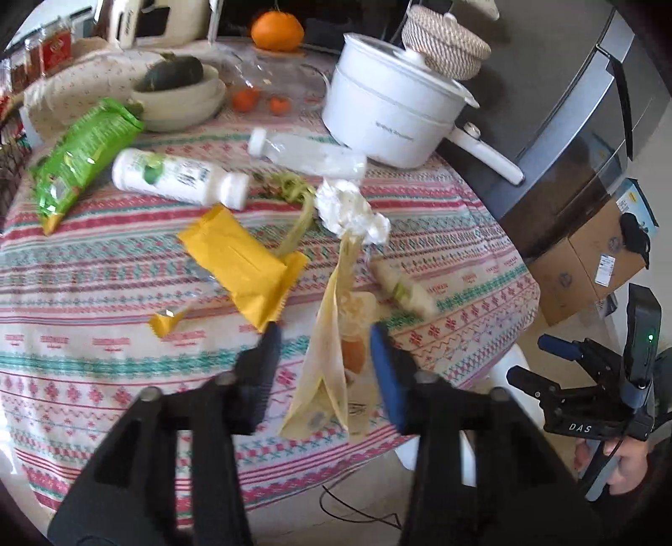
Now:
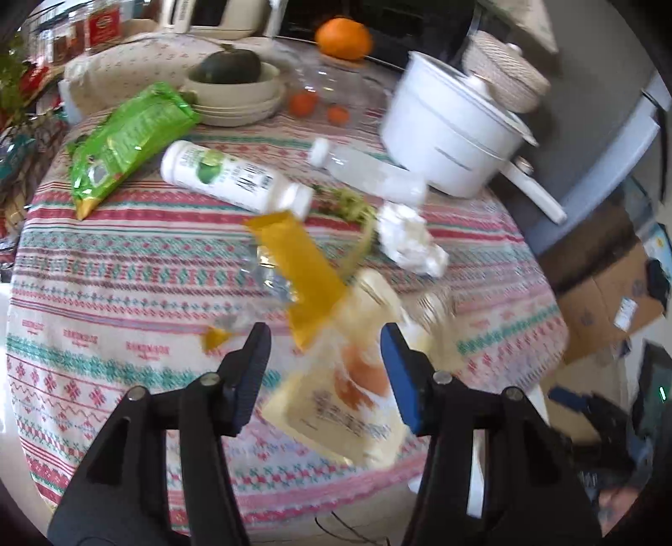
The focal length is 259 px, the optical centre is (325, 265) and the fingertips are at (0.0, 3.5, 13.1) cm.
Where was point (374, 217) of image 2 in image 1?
[313, 195]
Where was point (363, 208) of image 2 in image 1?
[303, 188]
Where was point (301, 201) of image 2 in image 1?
[238, 190]
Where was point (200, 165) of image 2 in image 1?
[145, 168]
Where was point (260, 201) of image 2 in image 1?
[200, 194]
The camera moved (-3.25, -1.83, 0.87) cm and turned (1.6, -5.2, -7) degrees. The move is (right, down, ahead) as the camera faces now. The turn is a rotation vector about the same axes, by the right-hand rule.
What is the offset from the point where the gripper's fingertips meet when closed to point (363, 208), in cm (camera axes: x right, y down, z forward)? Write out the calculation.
Same point in image 1: (303, 188)
Lens distortion: too large to triangulate
Depth ~ 28.6 cm
Right of the camera ~ 4.4 cm
Down from the camera ~ -6.5 cm
Offset = (right, down, depth) - fingertips = (4.4, -6.5, 28.6) - (0.0, 3.5, 13.1) = (4.4, -10.0, 15.5) cm
Would closing now pinch that exact spot? no
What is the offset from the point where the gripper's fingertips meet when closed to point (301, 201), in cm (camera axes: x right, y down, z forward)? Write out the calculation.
Same point in image 1: (238, 190)
Lens distortion: too large to triangulate
Depth ~ 24.0 cm
Right of the camera = (x - centre x) * depth / focal length = (301 - 325) * 24.0 / 259 = -2.2 cm
Down from the camera = (y - centre y) * depth / focal length = (201 - 265) * 24.0 / 259 = -5.9 cm
Offset = (right, down, depth) - fingertips = (-2.2, -5.9, 24.0) - (0.0, 3.5, 13.1) = (-2.2, -9.4, 10.9) cm
Would closing now pinch that exact spot? no
